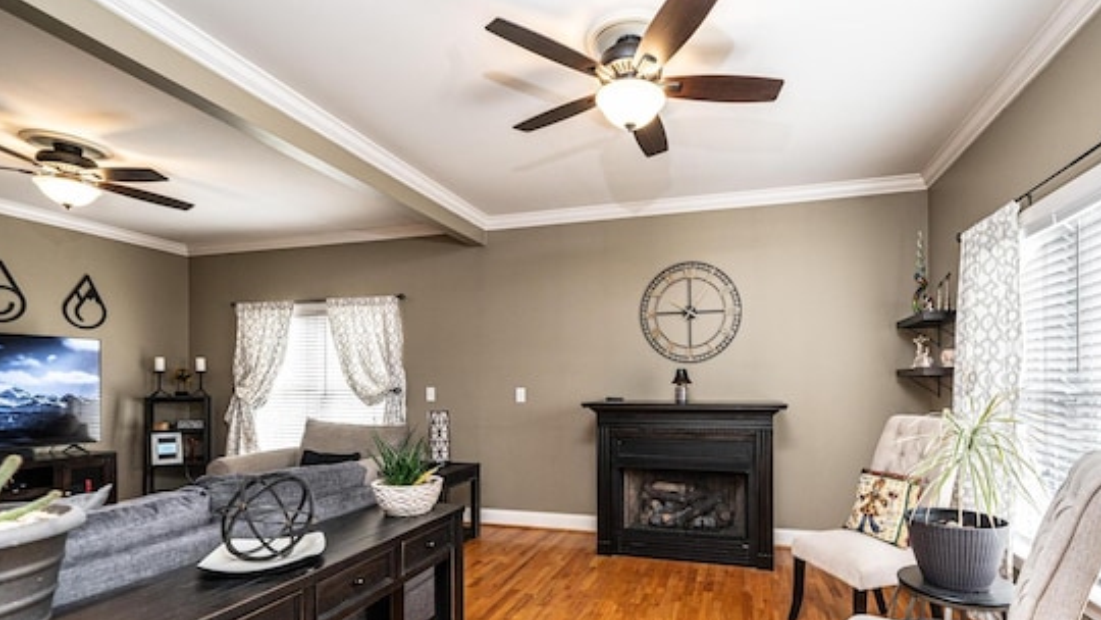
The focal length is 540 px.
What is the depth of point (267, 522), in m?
1.493
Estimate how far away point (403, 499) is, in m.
1.979
